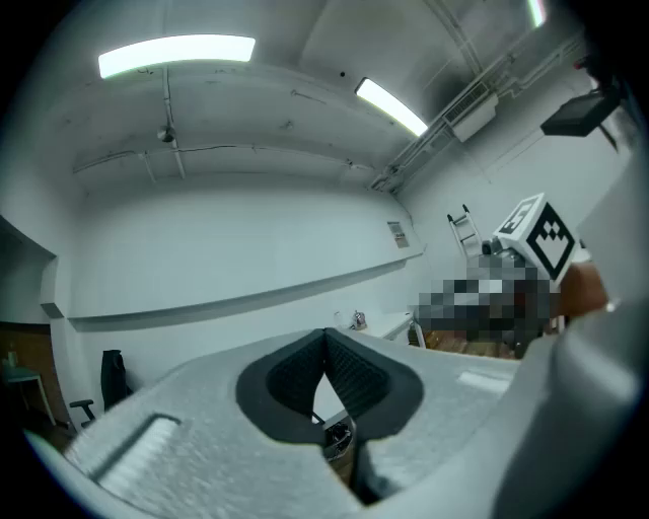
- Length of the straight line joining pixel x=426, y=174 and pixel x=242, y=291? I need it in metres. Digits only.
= 3.91
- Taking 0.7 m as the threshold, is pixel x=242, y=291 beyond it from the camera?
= Yes
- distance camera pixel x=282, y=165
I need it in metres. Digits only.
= 1.96
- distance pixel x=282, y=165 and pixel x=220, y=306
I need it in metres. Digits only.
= 1.97
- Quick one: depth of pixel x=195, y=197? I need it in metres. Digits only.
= 1.40
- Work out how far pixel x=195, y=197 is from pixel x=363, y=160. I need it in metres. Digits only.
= 2.67
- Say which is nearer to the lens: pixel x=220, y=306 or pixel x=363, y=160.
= pixel x=220, y=306
